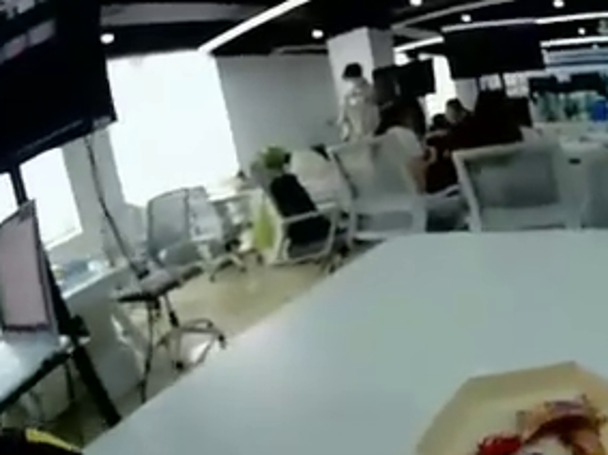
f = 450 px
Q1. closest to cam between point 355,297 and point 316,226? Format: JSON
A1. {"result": "point 355,297"}

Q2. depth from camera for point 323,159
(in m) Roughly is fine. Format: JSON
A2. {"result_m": 3.5}

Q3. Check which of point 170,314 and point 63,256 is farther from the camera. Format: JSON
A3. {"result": "point 63,256"}

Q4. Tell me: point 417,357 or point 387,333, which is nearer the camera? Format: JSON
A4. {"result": "point 417,357"}

